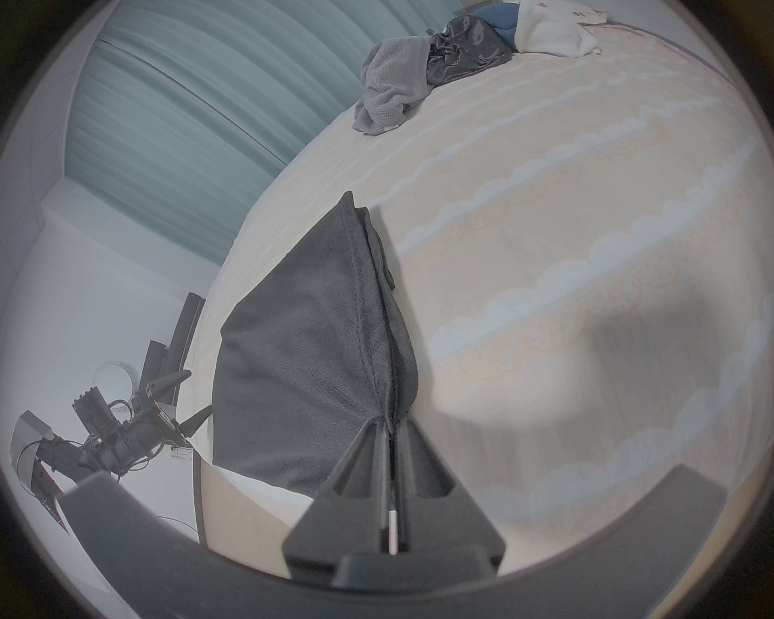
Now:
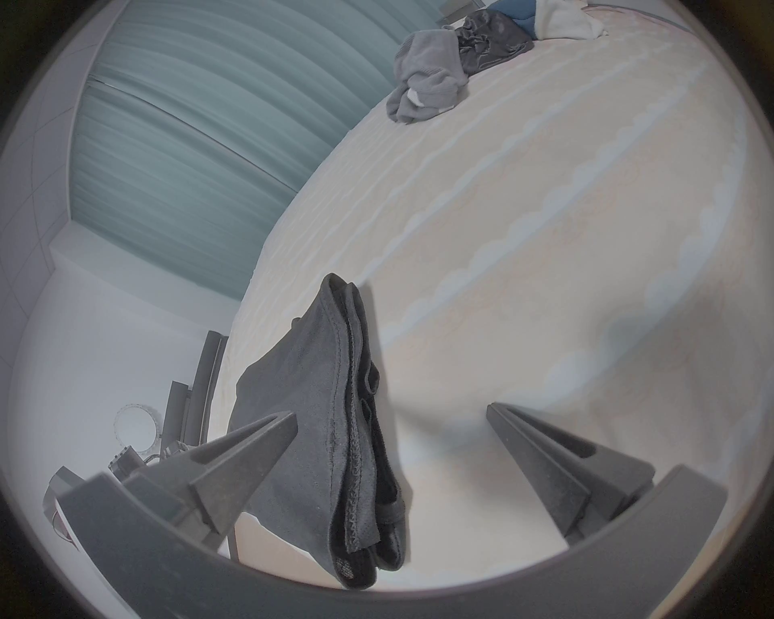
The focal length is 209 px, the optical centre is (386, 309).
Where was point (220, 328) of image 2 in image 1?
[200, 291]
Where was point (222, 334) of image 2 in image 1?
[201, 297]
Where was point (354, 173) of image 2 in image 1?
[316, 175]
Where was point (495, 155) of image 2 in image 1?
[379, 202]
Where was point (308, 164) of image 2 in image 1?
[302, 137]
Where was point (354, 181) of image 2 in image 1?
[312, 185]
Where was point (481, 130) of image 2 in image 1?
[390, 168]
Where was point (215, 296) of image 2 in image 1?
[198, 259]
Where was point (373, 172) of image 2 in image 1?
[323, 183]
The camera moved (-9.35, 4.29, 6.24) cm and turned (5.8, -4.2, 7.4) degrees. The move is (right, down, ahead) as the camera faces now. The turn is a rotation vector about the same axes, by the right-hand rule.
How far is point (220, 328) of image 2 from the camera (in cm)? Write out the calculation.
In image 1: (200, 291)
Lens distortion: too large to triangulate
Estimated depth ~ 195.3 cm
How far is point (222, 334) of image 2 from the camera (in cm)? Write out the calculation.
In image 1: (201, 297)
Lens distortion: too large to triangulate
Estimated depth ~ 194.9 cm
